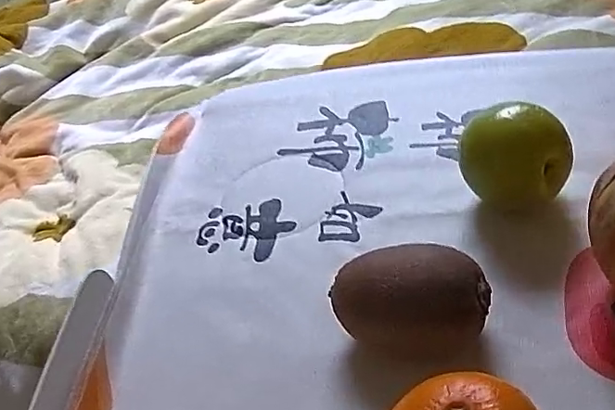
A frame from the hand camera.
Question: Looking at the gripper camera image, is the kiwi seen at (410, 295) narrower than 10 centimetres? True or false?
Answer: True.

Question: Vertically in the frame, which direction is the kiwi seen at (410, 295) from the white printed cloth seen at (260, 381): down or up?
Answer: up

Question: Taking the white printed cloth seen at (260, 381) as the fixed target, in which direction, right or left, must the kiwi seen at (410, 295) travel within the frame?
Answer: left

